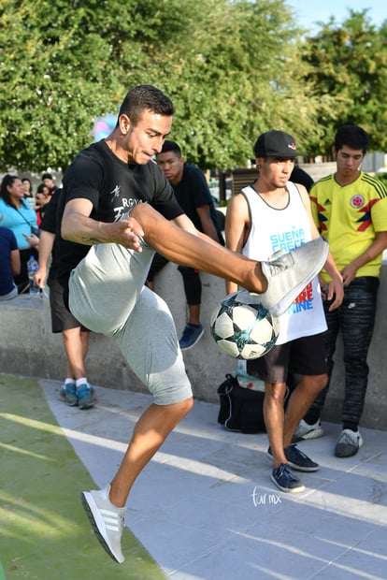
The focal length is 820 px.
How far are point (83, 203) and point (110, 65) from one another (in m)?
23.0

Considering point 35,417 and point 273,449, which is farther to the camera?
point 35,417

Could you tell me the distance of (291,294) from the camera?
129 inches

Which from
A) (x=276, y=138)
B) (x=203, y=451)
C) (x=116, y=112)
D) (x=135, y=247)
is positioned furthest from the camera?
(x=116, y=112)

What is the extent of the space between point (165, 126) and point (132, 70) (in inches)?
928

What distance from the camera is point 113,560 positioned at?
153 inches

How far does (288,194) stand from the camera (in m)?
4.88

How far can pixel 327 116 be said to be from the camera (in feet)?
128

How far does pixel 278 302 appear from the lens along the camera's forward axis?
131 inches

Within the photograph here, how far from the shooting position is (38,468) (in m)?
5.37

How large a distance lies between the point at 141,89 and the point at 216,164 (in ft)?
85.4

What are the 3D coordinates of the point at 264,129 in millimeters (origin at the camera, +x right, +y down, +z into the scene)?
(2706, -6147, 31578)

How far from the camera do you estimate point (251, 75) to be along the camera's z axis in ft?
102

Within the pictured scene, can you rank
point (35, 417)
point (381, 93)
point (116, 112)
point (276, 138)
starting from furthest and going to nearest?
point (381, 93) > point (116, 112) > point (35, 417) > point (276, 138)

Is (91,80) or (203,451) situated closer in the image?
(203,451)

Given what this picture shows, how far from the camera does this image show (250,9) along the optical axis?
102ft

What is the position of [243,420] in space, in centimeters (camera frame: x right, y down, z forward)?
(35, 92, 584)

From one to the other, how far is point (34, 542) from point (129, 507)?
0.62 m

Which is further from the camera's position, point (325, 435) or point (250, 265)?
point (325, 435)

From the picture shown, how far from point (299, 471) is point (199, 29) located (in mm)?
24502

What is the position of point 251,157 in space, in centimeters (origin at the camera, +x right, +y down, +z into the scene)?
(220, -498, 3098)

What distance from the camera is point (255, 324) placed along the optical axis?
3.50 metres

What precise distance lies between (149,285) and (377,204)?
2.28 m
